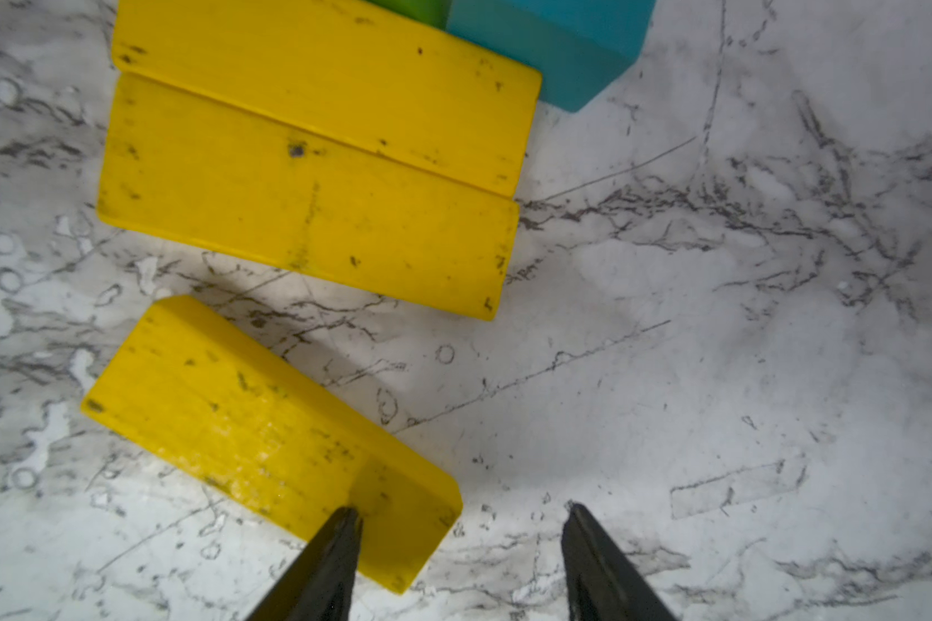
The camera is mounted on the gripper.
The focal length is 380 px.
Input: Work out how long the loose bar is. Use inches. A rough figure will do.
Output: 3 in.
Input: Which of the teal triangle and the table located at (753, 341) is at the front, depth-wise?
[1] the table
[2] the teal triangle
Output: 2
